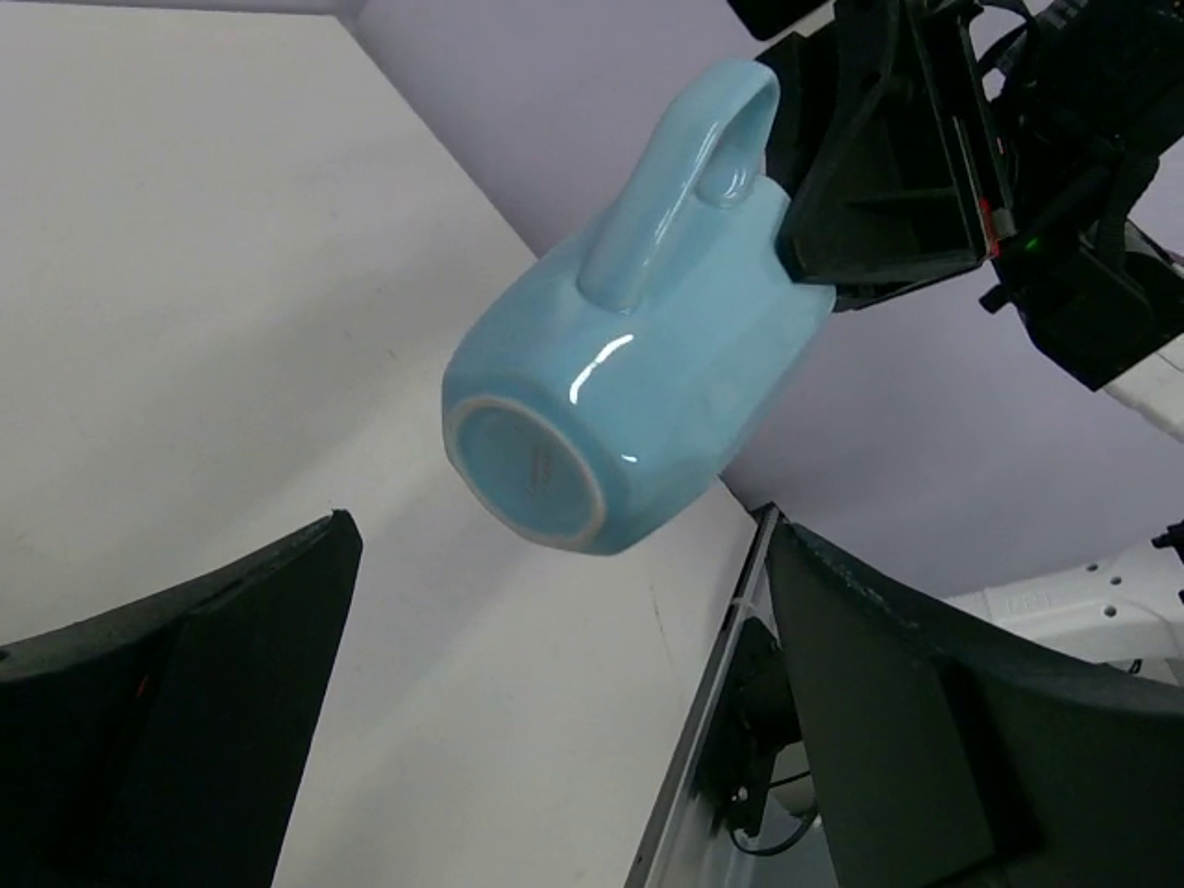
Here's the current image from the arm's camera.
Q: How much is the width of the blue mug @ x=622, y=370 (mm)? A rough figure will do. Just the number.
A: 67
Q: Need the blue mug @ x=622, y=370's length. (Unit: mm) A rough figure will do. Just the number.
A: 120
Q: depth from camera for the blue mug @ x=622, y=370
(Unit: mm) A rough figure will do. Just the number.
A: 164
